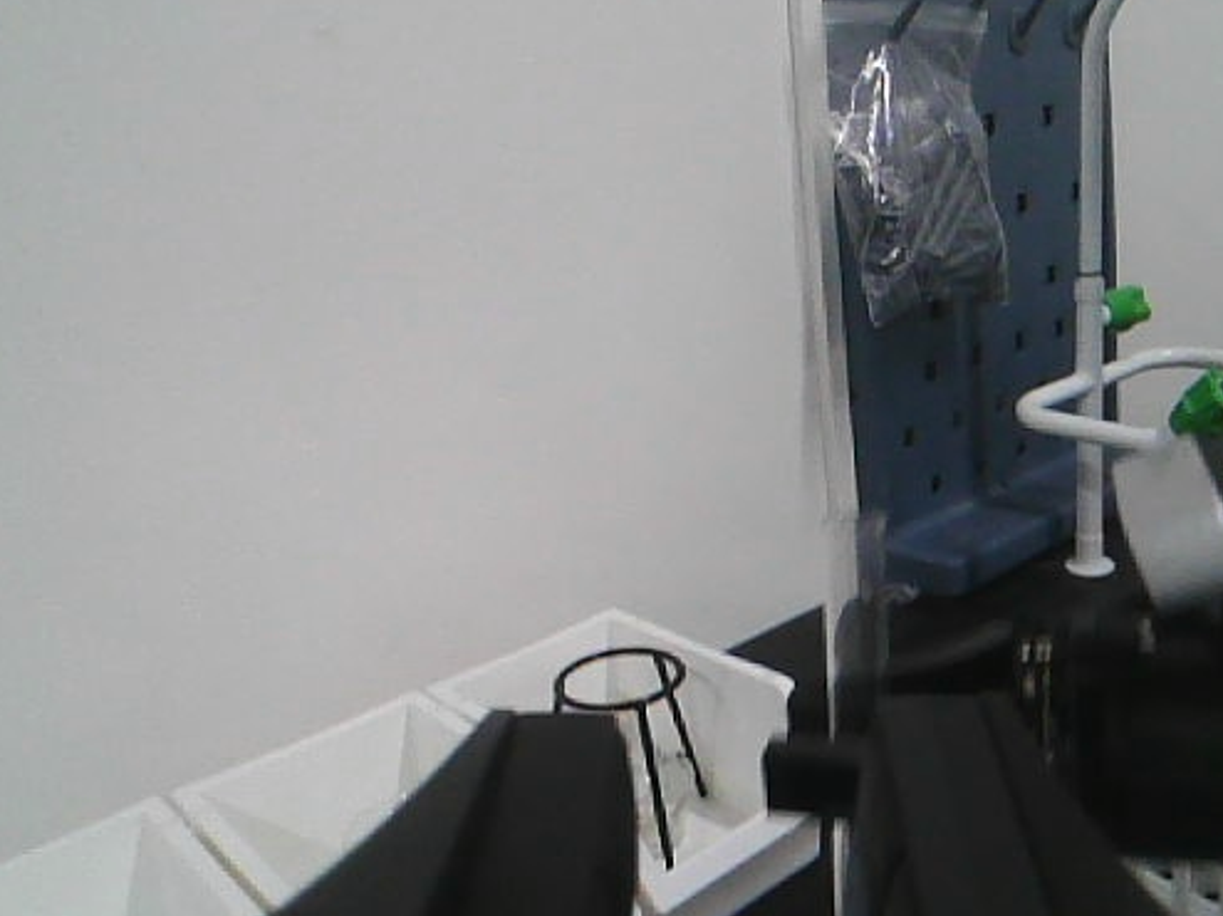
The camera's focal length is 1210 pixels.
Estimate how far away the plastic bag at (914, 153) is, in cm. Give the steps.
Actual span ≈ 22.9 cm
Endpoints: (904, 35), (928, 301)
Apparent span = √((928 − 904)² + (301 − 35)²) = 267 px
Distance from the camera = focal length × actual span / apparent span = 1210 × 22.9 / 267 = 103.8 cm
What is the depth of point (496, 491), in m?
0.877
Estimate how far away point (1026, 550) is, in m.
1.137
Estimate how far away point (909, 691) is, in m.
0.345
